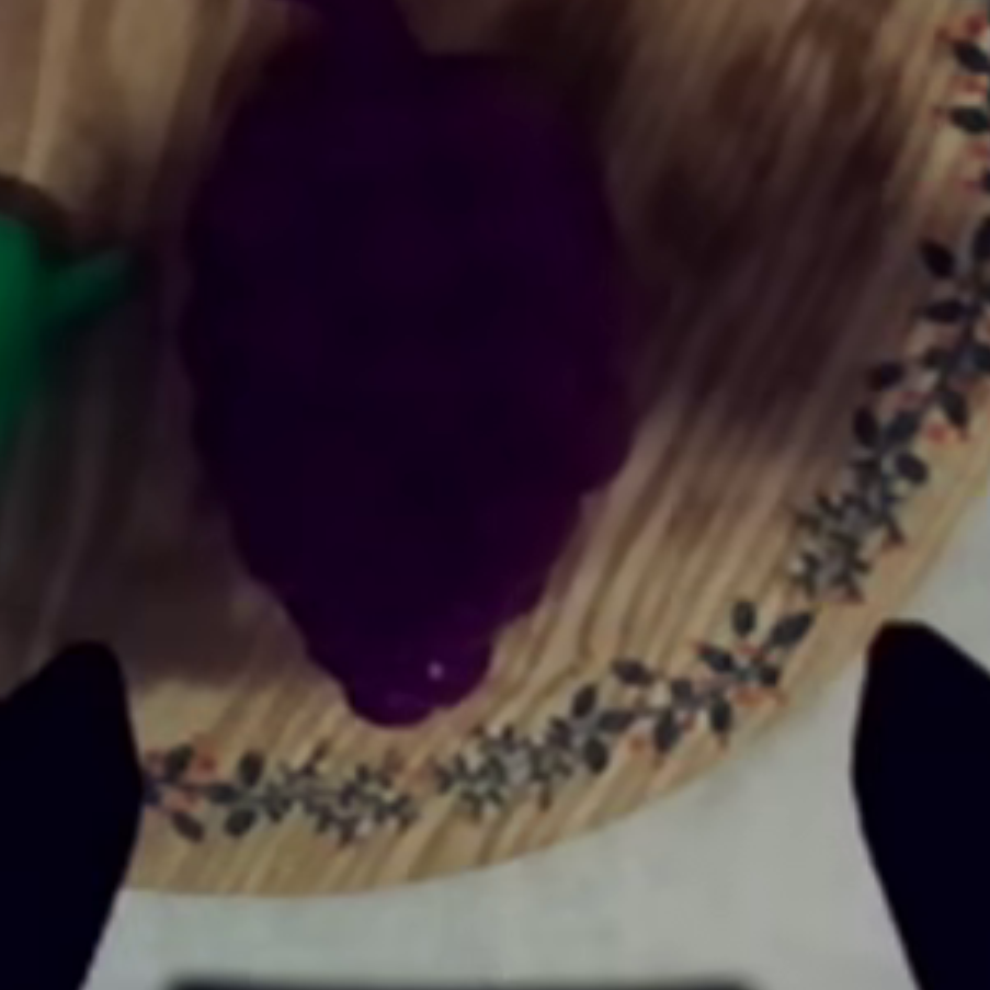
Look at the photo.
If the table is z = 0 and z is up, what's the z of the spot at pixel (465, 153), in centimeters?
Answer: around 4.3 centimeters
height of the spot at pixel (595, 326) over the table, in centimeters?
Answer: around 4.3 centimeters
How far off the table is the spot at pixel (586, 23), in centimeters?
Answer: around 0.0 centimeters
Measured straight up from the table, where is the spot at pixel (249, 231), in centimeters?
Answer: around 3.9 centimeters
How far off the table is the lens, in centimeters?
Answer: around 20.5 centimeters
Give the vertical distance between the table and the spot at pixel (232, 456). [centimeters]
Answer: around 3.6 centimeters
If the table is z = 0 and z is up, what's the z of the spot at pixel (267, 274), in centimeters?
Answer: around 4.1 centimeters
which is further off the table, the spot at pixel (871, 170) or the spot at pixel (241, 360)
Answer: the spot at pixel (241, 360)
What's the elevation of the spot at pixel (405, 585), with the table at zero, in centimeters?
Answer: around 4.6 centimeters
